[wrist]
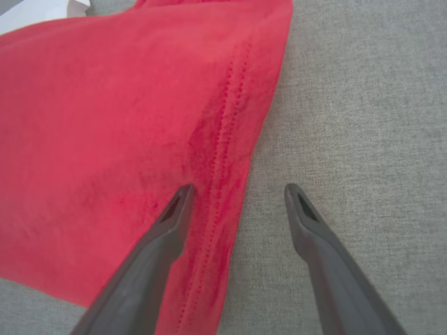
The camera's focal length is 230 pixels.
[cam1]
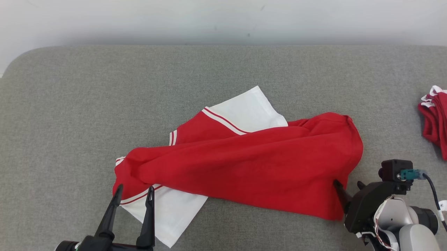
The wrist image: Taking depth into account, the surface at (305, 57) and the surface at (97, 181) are 0.13 m apart.
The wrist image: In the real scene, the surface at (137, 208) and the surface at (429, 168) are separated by 0.15 m, point to point.
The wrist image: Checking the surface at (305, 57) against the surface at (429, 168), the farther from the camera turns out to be the surface at (305, 57).
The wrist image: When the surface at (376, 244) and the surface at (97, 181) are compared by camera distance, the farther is the surface at (97, 181).
